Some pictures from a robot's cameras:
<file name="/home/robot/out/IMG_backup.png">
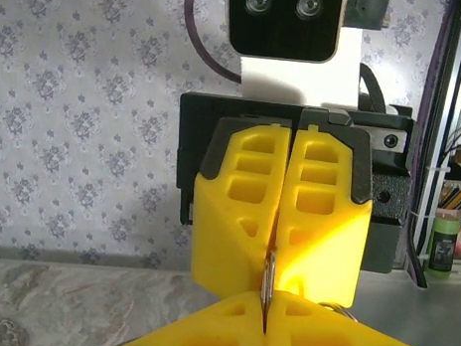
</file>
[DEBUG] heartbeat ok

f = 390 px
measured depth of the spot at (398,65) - 0.617 meters
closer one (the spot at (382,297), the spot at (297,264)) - The spot at (297,264)
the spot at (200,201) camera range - 0.110 meters
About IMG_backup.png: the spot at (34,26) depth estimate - 0.633 meters
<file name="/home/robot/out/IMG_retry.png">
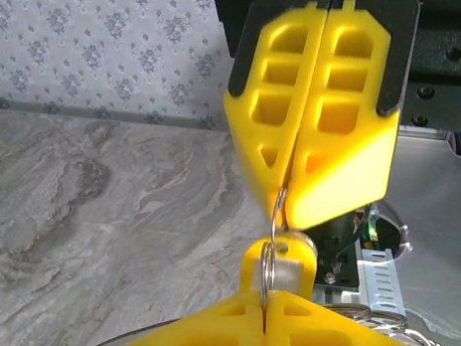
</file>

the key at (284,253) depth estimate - 0.107 meters
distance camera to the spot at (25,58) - 0.822 meters
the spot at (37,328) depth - 0.408 meters
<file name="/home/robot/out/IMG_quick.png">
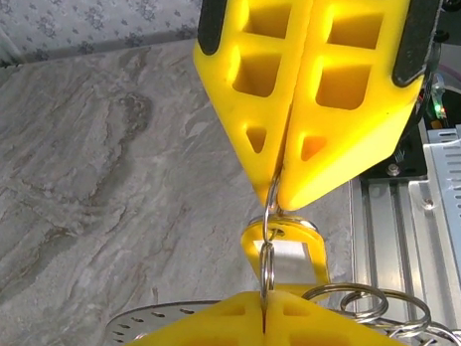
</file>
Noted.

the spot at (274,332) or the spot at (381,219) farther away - The spot at (381,219)
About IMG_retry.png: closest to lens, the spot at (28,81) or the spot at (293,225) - The spot at (293,225)
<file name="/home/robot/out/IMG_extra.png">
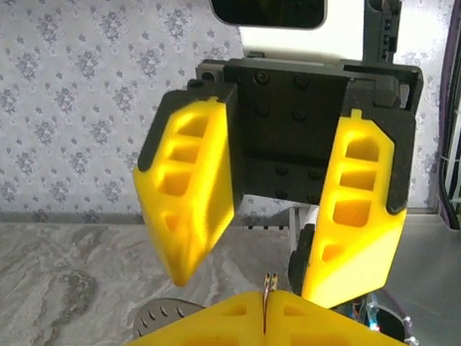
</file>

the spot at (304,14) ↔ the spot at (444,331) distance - 0.490 meters
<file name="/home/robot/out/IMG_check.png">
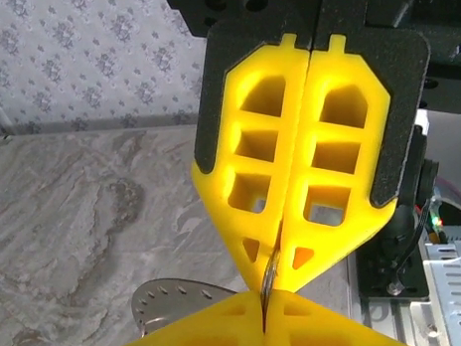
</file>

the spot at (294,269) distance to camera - 0.094 meters
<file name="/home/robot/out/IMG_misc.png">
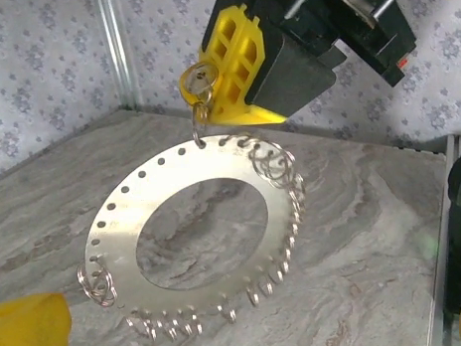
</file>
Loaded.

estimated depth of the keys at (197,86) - 0.191 meters
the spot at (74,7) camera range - 0.829 meters
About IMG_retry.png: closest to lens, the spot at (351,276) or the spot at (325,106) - The spot at (325,106)
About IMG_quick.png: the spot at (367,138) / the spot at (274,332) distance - 0.043 meters
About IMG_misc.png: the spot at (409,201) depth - 0.533 meters
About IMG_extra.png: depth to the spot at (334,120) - 0.157 meters
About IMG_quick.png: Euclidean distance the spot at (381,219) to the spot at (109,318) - 0.290 meters
